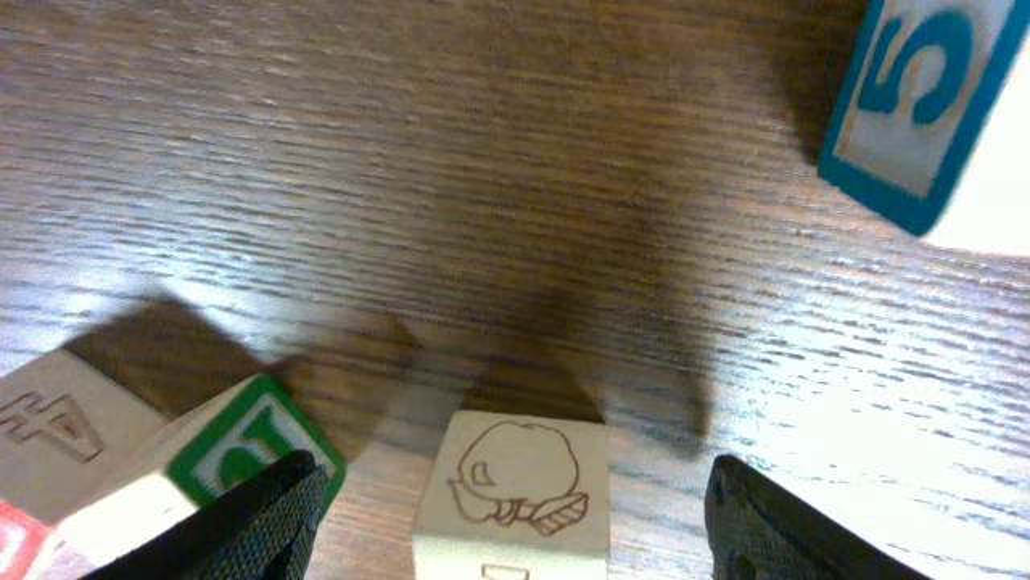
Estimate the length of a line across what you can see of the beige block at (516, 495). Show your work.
True size ≈ 3.0 cm
Edge pixels: (424, 495), (607, 495)
Size in the image = 607 − 424 = 183 px
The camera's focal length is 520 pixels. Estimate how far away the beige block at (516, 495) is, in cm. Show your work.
Distance from the camera = focal length × true size / size in the image = 520 × 3.0 / 183 = 8.5 cm
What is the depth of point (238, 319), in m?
0.104
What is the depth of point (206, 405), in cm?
11.1
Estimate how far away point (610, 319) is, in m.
0.092
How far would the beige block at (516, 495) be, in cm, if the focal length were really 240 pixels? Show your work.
Distance from the camera = focal length × true size / size in the image = 240 × 3.0 / 183 = 3.9 cm
